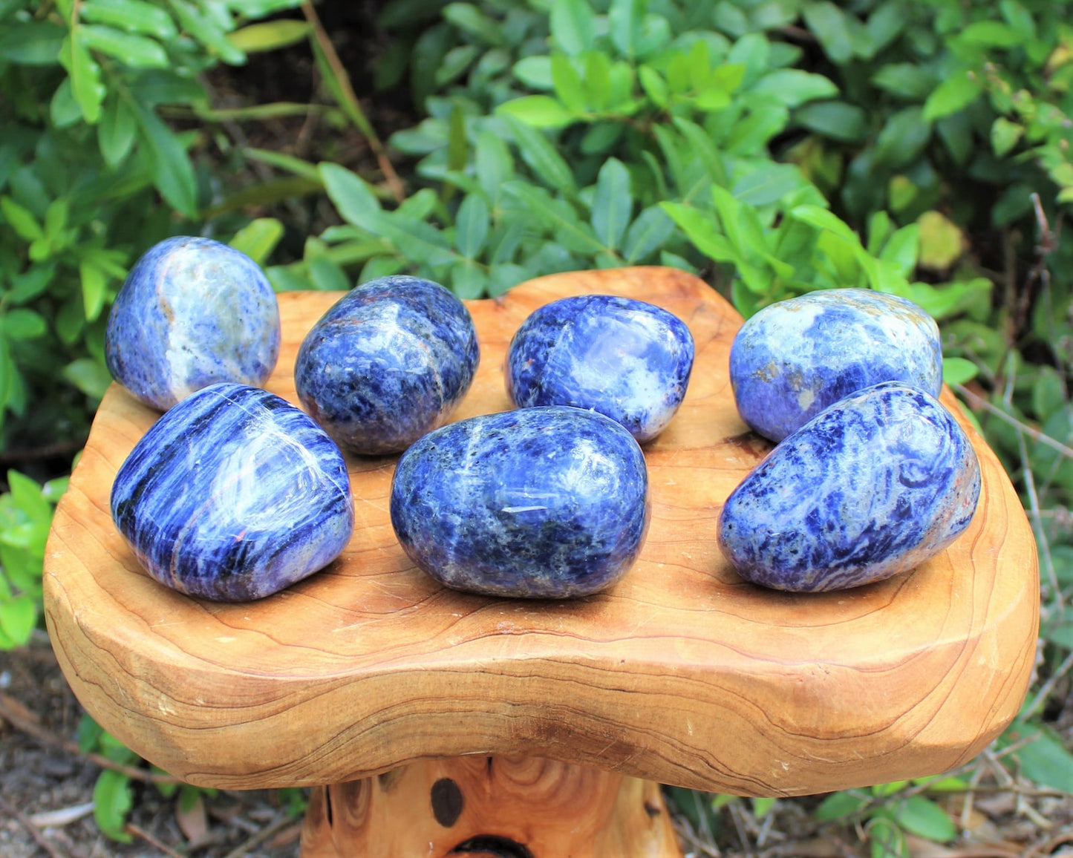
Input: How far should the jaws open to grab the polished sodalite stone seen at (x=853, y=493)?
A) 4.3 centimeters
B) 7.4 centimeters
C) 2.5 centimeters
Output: A)
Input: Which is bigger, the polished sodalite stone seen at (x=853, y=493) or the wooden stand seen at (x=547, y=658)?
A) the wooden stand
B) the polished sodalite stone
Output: A)
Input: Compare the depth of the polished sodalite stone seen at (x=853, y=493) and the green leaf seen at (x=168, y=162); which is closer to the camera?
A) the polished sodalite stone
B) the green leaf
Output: A)
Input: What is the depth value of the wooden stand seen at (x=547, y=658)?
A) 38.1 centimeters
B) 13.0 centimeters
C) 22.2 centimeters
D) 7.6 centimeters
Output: A)
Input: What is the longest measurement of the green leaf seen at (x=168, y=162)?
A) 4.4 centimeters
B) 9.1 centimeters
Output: A)
